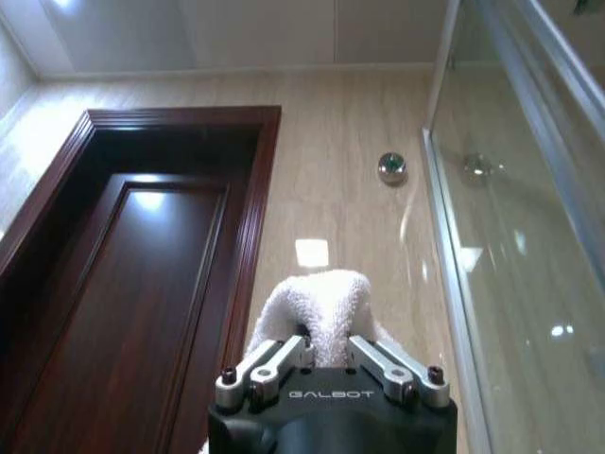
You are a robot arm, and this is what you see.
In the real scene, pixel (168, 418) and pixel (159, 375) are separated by 9.7 cm, point to point.
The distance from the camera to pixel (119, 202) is 114.6 cm.
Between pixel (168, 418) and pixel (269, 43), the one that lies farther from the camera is pixel (269, 43).
